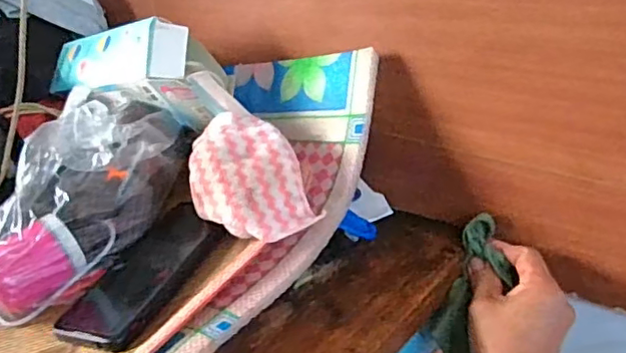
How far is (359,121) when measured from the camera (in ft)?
1.656

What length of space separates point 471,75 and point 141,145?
0.289 meters

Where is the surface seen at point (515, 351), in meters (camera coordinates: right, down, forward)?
(0.139, 0.121, 0.432)

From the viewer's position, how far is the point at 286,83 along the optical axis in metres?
0.572

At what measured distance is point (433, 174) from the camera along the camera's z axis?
0.533m

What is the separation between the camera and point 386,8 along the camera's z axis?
1.616 feet

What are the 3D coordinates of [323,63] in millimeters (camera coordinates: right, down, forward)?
(8, -105, 543)

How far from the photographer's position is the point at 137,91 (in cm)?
58.7

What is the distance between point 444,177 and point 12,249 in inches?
14.26

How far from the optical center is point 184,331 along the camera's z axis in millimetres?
409

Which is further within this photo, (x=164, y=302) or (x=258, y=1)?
(x=258, y=1)

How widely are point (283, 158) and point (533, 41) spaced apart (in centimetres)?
20.9

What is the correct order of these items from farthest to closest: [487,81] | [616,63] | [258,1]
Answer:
[258,1], [487,81], [616,63]

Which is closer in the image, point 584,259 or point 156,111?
point 584,259

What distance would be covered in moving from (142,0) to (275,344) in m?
0.468

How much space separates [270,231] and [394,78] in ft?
0.573

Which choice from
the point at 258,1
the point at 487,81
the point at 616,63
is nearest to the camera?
the point at 616,63

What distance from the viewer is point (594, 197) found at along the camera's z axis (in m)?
0.452

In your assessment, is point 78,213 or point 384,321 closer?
point 384,321

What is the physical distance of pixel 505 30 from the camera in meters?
0.441

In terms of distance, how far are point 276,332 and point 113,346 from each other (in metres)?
0.116

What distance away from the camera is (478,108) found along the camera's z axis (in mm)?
479

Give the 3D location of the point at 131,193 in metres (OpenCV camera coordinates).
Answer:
(-0.161, 0.014, 0.508)
